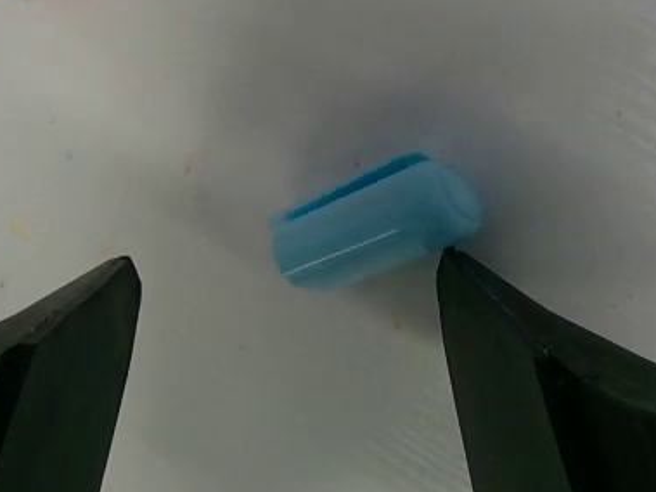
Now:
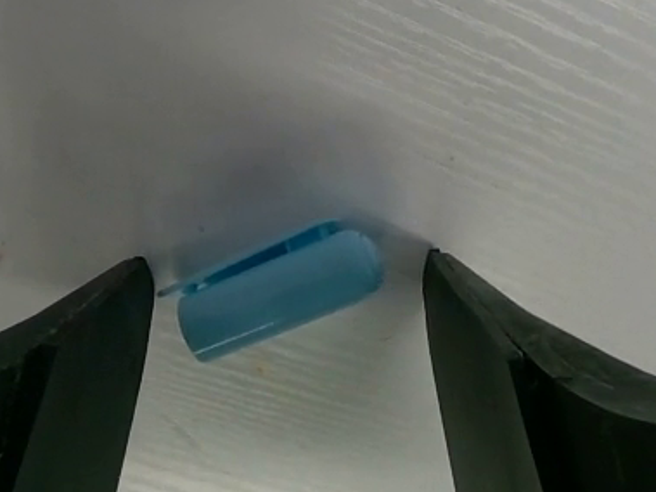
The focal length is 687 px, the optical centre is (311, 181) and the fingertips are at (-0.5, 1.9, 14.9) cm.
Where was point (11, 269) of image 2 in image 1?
[194, 181]
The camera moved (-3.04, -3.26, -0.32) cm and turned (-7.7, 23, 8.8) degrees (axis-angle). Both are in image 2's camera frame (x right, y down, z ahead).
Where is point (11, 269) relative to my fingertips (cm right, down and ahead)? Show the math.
Match in image 1: (194, 181)
Lens distortion: small
With the camera's turn undone = (194, 181) rotated by (7.7, -23, -8.8) degrees = (-137, 124)
Disparity in x = -137 - 11 = -148 px
Pixels from centre = -137 - 311 = -448 px
Depth = (focal length × move right - pixels from centre × move ahead) / disparity = (687 × (-3.04) - (-448) × (-0.32)) / (-148) = (-2088.48 - 143.36) / (-148) = -2231.84 / (-148) = 15.1 cm
Right of the camera = (x - centre x) × depth / focal length = (11 - 311) × 15.1 / 687 = -6.6 cm
Down from the camera = (y - centre y) × depth / focal length = (269 - 181) × 15.1 / 687 = 1.9 cm
Offset = (right, down, depth) - fingertips = (-6.6, 1.9, 15.1) - (-0.5, 1.9, 14.9) = (-6.1, 0.0, 0.2) cm
Would the fingertips close on that exact spot? no
